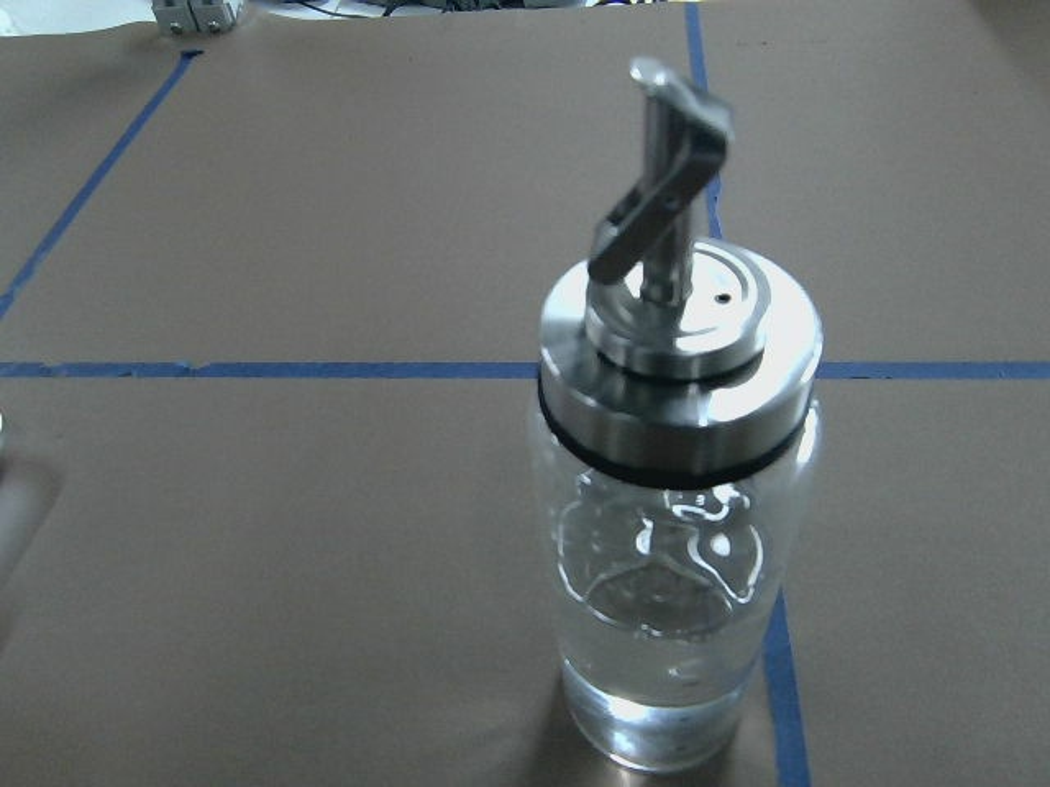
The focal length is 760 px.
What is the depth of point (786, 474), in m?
0.143
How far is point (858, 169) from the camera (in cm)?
44.4
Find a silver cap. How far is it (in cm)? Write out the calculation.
Position in the image: (680, 343)
Opposite edges: (593, 253), (821, 336)
Size in pixels = sqrt((821 - 593)^2 + (336 - 253)^2) = 243 px
Actual size: about 4.4 cm
Depth = focal length * actual size / size in pixels = 760 * 4.4 / 243 = 13.8 cm
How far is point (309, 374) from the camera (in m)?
0.367
